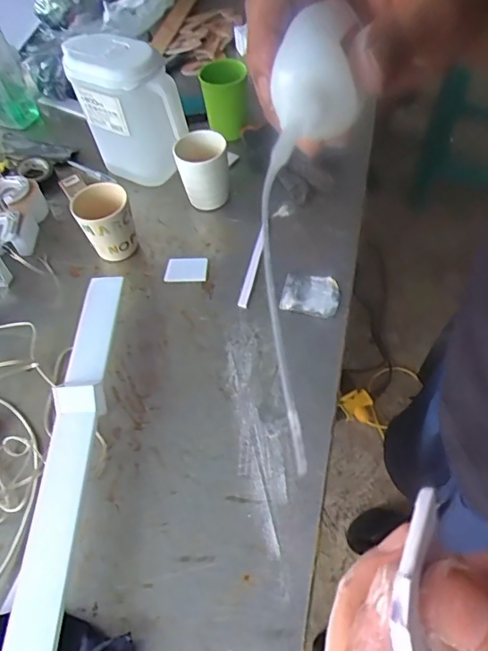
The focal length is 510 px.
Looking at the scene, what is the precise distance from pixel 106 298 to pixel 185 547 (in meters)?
0.322

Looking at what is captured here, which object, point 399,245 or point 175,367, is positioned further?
point 399,245

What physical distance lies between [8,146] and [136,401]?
2.064ft

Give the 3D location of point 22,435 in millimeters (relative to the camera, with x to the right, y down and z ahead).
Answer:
(-254, 127, 586)

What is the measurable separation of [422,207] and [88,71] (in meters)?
0.983

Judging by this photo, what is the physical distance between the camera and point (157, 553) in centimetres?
48.9

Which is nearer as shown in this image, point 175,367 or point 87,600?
point 87,600

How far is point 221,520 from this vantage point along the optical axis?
49.9 cm

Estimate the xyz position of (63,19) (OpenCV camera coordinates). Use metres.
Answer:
(-0.469, -0.794, 1.326)

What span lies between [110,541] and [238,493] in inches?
5.23

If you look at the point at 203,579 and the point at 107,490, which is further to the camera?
the point at 107,490

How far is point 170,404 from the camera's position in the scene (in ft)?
1.927

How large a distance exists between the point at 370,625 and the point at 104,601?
43.1 cm

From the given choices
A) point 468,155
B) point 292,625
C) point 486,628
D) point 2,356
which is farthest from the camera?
point 468,155

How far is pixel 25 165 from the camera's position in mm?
880

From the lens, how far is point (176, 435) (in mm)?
560

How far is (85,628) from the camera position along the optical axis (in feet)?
1.497

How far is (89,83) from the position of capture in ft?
2.329

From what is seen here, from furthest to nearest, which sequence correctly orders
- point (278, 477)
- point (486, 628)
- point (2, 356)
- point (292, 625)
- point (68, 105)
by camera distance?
point (68, 105)
point (2, 356)
point (278, 477)
point (292, 625)
point (486, 628)

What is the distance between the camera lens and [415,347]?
148.5 centimetres

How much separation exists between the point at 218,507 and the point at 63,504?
0.165 meters

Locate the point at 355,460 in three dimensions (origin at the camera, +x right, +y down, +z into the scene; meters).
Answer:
(0.286, 0.346, 1.315)

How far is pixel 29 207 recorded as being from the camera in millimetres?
791
